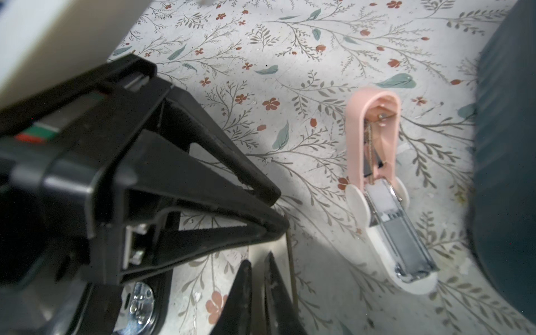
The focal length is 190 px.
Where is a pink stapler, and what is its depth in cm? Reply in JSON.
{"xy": [377, 192], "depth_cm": 11.9}
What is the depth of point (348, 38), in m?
0.220
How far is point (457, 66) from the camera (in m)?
0.175
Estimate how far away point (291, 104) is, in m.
0.192
